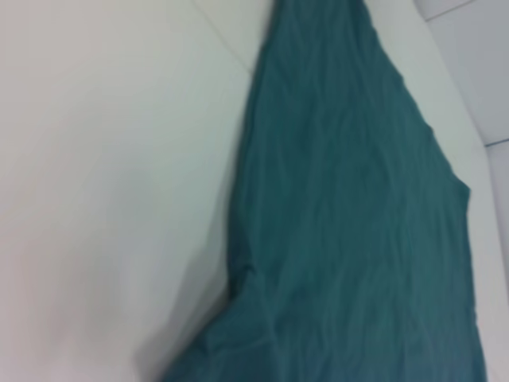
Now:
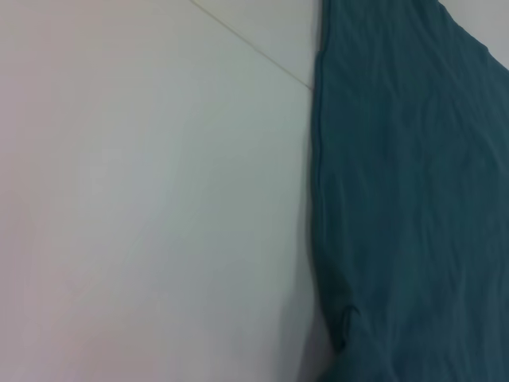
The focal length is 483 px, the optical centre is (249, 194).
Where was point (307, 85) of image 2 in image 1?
[249, 70]
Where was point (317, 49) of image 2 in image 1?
[264, 40]
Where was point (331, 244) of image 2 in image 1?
[243, 212]
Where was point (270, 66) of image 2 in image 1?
[221, 44]
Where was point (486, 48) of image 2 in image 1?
[402, 78]
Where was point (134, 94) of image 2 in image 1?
[98, 36]
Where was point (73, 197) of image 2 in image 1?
[30, 116]
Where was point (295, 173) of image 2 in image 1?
[225, 144]
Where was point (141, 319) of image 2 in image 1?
[73, 237]
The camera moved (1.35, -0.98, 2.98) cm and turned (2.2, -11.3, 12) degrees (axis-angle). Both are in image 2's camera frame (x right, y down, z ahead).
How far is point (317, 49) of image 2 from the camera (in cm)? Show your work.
Match in image 1: (264, 40)
Lens distortion: small
Corrected for the turn = (264, 40) rotated by (-2.2, 11.3, -12) degrees = (329, 48)
Parallax in x = 329 − 317 = 12 px
Pixels from centre = 329 − 249 = 80 px
Depth = (focal length × move right − pixels from centre × move ahead) / parallax = (483 × 1.35 − 80 × 2.98) / 12 = (652.05 − 238.4) / 12 = 413.65 / 12 = 34.5 cm
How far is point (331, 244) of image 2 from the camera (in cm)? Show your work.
Match in image 1: (243, 212)
Lens distortion: small
Corrected for the turn = (243, 212) rotated by (-2.2, 11.3, -12) degrees = (345, 222)
Parallax in y = 222 − 244 = -22 px
Pixels from centre = 222 − 194 = 28 px
Depth = (focal length × move down − pixels from centre × move ahead) / parallax = (483 × (-0.98) − 28 × 2.98) / (-22) = (-473.34 − 83.44) / (-22) = -556.78 / (-22) = 25.3 cm
